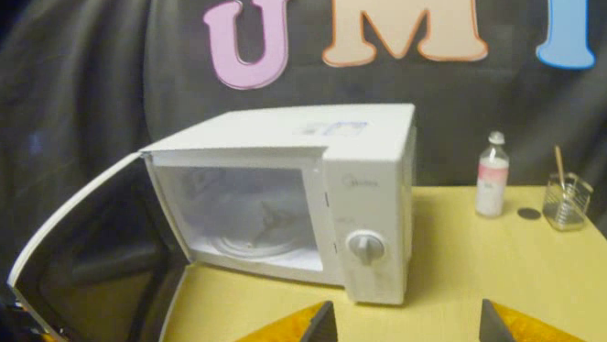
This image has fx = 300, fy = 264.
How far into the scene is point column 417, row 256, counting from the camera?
approx. 446mm
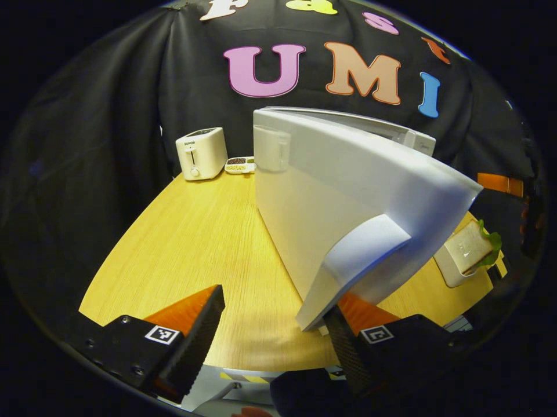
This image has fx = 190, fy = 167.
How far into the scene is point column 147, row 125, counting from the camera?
approx. 508mm
